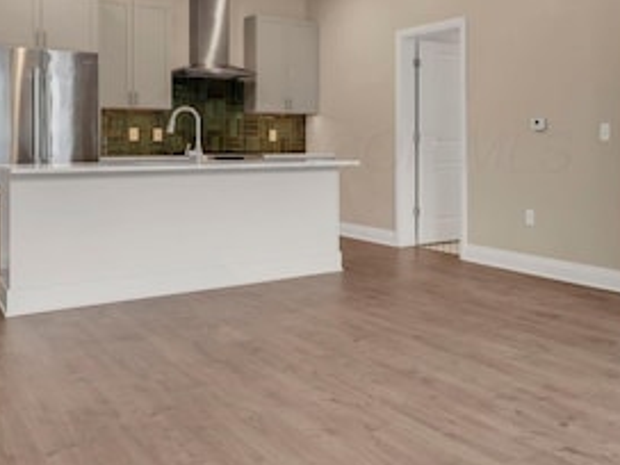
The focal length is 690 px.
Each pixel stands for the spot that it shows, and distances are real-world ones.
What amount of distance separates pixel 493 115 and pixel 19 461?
160 inches

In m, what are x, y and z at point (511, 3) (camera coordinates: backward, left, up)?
(-5.02, -1.57, 1.79)

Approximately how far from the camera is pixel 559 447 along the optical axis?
2323 mm

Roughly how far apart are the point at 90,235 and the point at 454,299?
7.61 feet

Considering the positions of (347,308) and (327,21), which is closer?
(347,308)

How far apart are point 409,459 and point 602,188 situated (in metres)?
2.91

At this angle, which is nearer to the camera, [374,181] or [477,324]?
[477,324]

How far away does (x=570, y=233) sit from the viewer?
187 inches

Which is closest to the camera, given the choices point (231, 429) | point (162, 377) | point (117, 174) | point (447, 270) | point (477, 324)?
point (231, 429)

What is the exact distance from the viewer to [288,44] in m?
7.28

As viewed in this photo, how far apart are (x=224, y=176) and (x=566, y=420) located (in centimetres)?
306

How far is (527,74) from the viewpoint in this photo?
4962mm

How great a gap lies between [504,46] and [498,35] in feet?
0.41

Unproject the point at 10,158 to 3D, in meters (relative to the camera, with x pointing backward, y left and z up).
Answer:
(-5.85, 2.31, 0.62)

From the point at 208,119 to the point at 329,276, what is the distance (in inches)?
116

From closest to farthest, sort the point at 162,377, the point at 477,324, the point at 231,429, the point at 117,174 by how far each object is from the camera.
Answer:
the point at 231,429
the point at 162,377
the point at 477,324
the point at 117,174

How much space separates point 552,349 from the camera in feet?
11.0

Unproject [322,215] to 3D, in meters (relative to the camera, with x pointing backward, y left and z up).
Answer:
(-5.35, -0.12, 0.15)

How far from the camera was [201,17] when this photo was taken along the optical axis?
6.87 meters

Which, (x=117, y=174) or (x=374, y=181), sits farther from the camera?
(x=374, y=181)

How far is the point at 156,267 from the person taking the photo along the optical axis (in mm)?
4781

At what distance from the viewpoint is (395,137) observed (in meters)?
6.40

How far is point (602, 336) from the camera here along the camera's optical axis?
3520 millimetres
